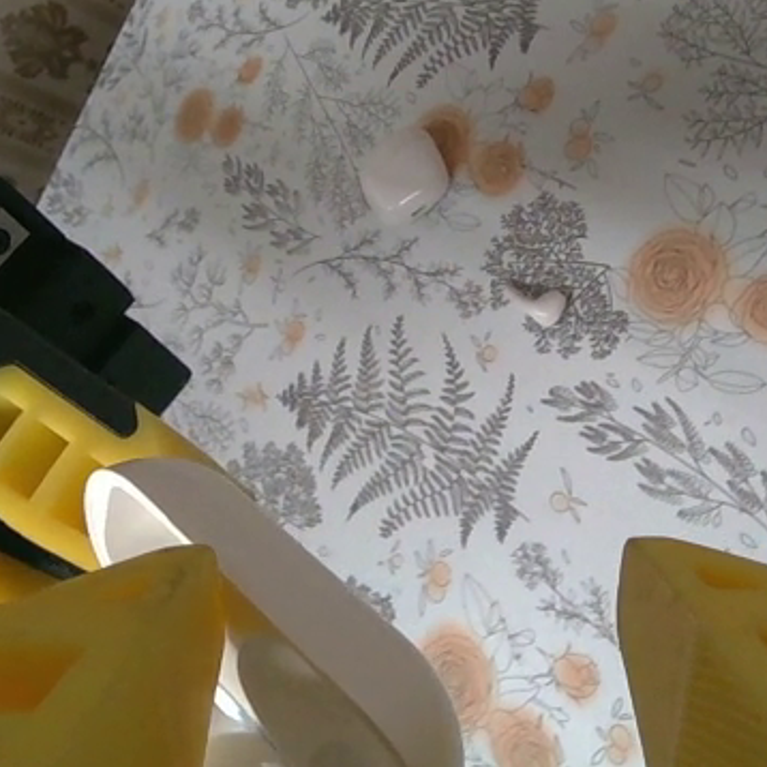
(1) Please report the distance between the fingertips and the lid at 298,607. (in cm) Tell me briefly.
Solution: Distance from the fingertips to the lid at 298,607: 1.4 cm.
